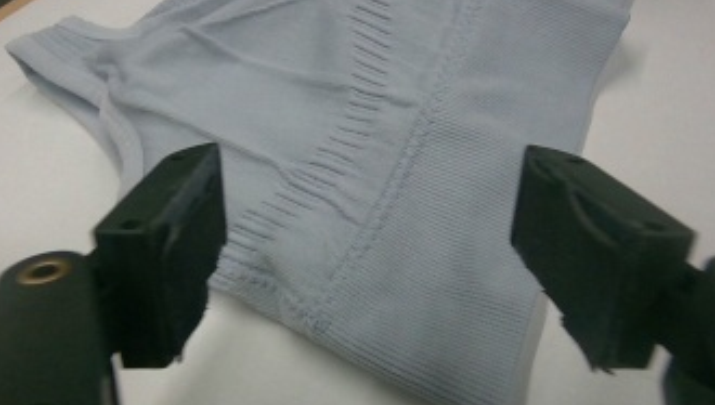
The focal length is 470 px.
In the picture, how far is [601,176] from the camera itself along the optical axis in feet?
0.29

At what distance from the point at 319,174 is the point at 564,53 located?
11.1 centimetres

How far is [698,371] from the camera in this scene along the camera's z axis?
0.215 ft

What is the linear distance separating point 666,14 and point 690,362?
21.4cm

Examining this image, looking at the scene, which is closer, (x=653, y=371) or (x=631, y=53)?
(x=653, y=371)

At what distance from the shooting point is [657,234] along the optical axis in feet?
0.23

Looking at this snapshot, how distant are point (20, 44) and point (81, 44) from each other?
0.118 ft

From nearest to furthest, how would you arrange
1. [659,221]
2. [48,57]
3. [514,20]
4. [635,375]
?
[659,221]
[635,375]
[514,20]
[48,57]

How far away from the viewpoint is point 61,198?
0.694 ft

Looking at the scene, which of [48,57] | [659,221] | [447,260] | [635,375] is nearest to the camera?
[659,221]

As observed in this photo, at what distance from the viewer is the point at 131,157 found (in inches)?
7.49

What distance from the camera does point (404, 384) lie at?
133 millimetres

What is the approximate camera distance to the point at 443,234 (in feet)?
0.52

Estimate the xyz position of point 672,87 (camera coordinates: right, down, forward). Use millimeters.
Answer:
(126, -46, 192)

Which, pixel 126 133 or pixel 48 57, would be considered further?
pixel 48 57

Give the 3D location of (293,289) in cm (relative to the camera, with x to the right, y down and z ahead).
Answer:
(-2.0, 2.7, 14.5)

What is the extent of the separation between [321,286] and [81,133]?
7.02 inches

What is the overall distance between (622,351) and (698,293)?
0.048ft

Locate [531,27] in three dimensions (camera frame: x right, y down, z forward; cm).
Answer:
(7.1, -7.2, 19.3)

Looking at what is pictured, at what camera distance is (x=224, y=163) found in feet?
0.59

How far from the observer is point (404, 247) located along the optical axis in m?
0.16

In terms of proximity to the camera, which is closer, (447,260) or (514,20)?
(447,260)

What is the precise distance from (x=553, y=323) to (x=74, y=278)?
0.12 meters
